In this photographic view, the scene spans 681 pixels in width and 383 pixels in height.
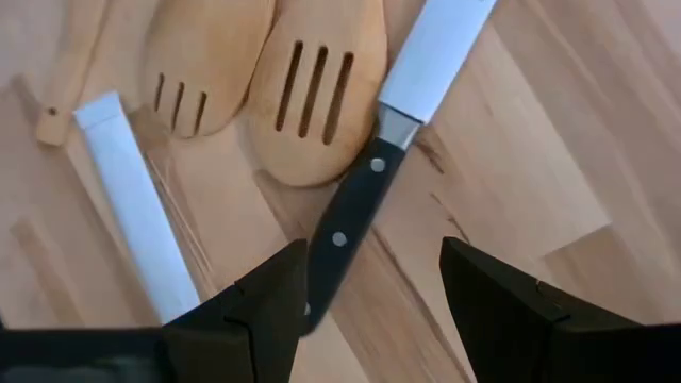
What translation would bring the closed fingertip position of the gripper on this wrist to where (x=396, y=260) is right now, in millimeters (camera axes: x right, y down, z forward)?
(13, 15, 57)

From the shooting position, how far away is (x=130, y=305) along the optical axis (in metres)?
0.196

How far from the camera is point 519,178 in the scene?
0.154m

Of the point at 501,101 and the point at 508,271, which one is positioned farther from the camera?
the point at 501,101

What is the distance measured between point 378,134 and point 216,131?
0.084 meters

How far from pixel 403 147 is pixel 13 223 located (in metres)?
0.237

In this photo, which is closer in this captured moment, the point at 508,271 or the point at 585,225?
the point at 508,271

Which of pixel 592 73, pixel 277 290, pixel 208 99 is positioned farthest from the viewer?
pixel 208 99

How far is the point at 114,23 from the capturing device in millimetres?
185

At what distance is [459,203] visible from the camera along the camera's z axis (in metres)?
0.160

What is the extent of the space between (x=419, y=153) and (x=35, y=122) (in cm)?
22.0

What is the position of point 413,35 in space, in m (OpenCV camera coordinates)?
(0.029, -0.069, 0.152)

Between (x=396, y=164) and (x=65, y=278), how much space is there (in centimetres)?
20.6

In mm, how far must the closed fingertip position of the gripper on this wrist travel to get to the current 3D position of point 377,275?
64

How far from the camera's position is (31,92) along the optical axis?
0.198 meters

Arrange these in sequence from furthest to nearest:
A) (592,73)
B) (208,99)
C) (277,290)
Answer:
(208,99)
(592,73)
(277,290)

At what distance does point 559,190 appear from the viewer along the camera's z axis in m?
0.152

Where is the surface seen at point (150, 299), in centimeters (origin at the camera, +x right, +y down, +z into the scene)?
(-11.1, 6.1, 19.3)

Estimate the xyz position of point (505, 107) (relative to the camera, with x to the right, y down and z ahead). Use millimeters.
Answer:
(71, -37, 153)

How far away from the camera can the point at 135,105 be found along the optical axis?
0.610ft

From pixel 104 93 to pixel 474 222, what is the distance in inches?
8.15

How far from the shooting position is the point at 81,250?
19.9cm

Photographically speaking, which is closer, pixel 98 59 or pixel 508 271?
pixel 508 271

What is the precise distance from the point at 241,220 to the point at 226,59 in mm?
81

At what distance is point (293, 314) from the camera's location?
0.084 m

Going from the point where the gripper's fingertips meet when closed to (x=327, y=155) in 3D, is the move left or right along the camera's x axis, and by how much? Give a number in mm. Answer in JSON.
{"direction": "left", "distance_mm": 20}

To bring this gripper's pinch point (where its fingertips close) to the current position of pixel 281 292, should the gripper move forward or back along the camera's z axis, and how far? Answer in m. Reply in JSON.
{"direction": "back", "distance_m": 0.035}
